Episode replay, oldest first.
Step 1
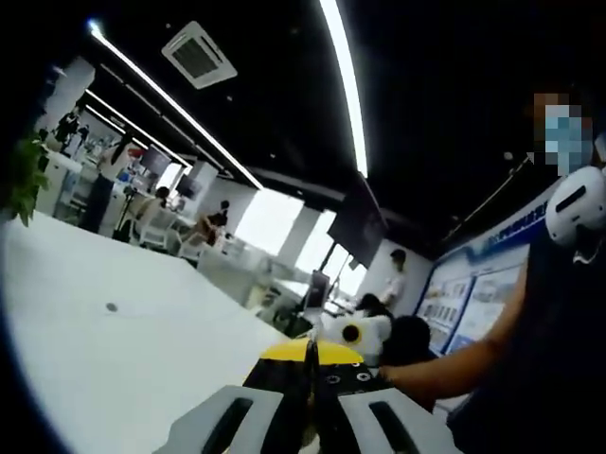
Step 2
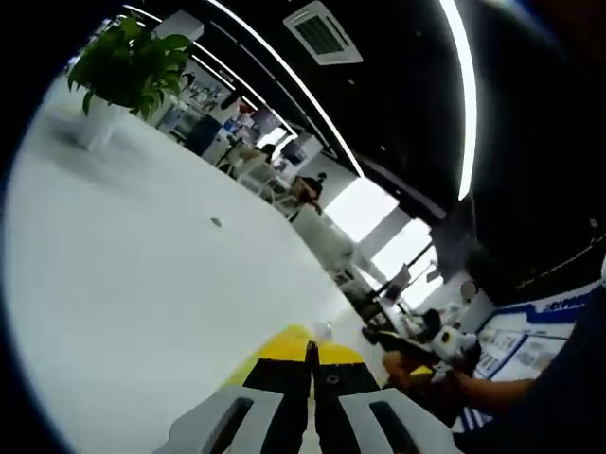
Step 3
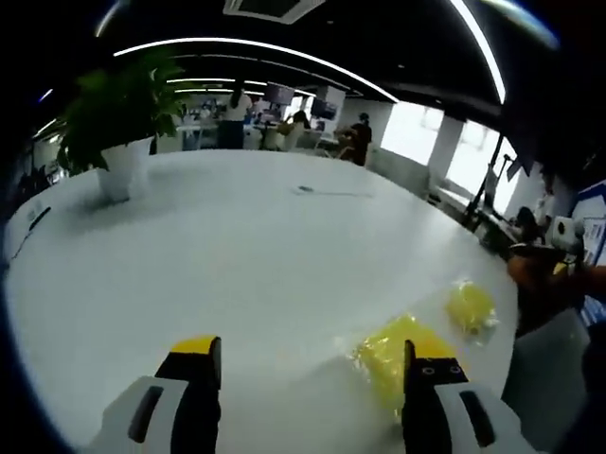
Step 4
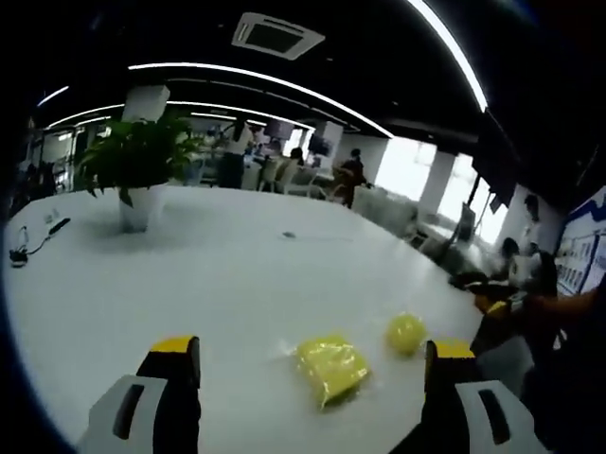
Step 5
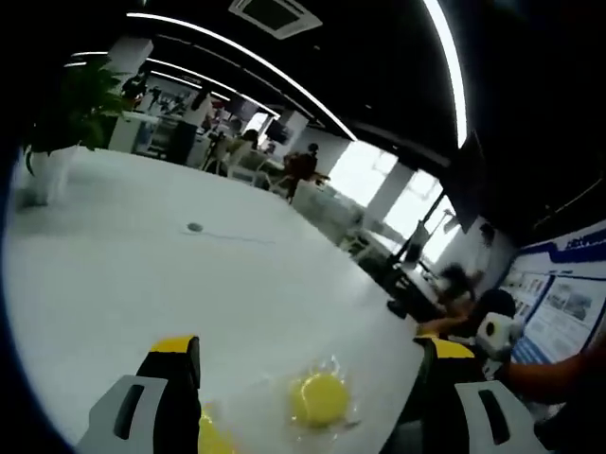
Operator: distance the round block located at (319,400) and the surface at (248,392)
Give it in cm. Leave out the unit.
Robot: 9
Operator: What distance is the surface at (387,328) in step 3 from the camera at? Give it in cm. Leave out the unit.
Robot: 15
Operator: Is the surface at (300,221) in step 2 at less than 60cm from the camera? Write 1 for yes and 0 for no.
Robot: 0
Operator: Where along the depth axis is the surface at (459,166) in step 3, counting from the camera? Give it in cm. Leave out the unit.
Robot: 331
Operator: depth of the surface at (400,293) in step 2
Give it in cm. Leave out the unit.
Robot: 114
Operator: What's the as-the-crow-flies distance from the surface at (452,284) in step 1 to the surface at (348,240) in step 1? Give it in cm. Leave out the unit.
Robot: 255
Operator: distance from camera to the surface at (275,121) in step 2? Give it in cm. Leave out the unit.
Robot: 294
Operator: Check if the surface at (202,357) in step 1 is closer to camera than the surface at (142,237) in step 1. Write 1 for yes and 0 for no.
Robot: 1
